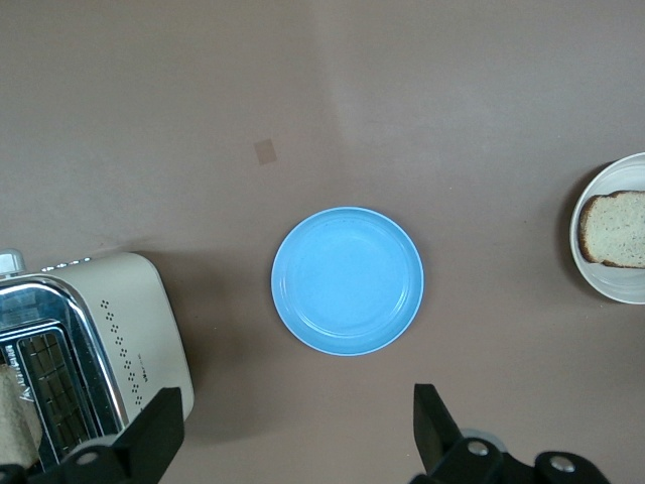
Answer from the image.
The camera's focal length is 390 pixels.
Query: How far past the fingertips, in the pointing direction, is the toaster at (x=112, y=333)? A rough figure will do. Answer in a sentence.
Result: Ignoring sideways offset, the toaster at (x=112, y=333) is ahead of the fingertips along the approach axis by 215 mm.
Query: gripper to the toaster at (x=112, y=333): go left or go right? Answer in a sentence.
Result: Aligning the TCP with the toaster at (x=112, y=333) requires a shift to the left.
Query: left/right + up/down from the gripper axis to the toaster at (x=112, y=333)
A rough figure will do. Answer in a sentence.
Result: To center the toaster at (x=112, y=333) on the tool axis, the gripper moves 201 mm left and 43 mm down.
